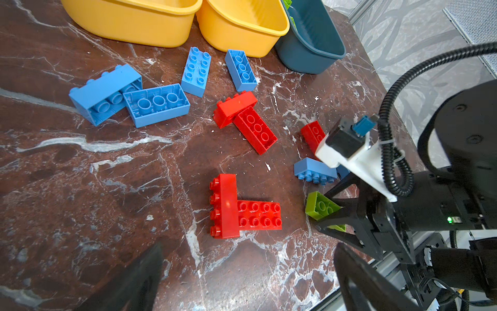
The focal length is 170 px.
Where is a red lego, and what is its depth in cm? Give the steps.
Pixel: (247, 121)
Edges: (245, 137), (264, 122)
Apparent size = √((264 - 245)² + (137 - 122)²) = 24 px
Real size ≈ 3.8 cm
Depth = focal length × real size / apparent size = 170 × 3.8 / 24 = 26.9 cm
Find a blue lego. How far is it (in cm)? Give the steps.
Pixel: (194, 80)
Edges: (185, 68), (207, 74)
Apparent size = √((207 - 185)² + (74 - 68)²) = 23 px
Real size ≈ 3.2 cm
Depth = focal length × real size / apparent size = 170 × 3.2 / 23 = 23.7 cm
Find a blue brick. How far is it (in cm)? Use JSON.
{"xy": [97, 99], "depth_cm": 16.8}
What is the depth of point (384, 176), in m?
0.17
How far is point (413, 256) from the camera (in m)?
0.18
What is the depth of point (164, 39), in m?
0.24
